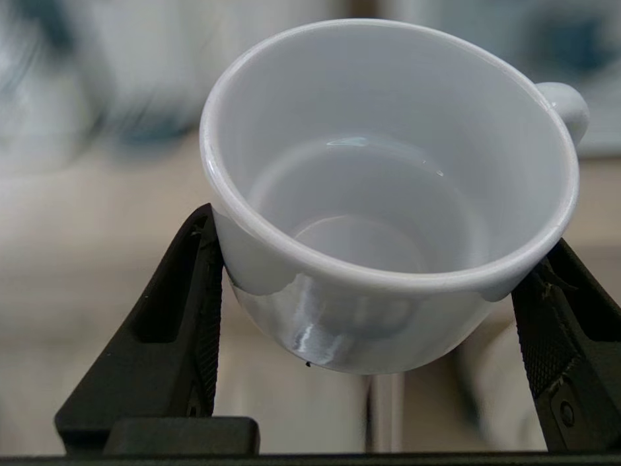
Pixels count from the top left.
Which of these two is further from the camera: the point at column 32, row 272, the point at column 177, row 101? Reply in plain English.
The point at column 177, row 101 is the more distant one.
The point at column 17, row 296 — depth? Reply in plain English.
Its depth is about 19 in.
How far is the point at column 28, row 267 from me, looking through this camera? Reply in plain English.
Somewhere near 18 in.
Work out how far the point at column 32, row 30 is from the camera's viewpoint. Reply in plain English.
Maybe 24 in.
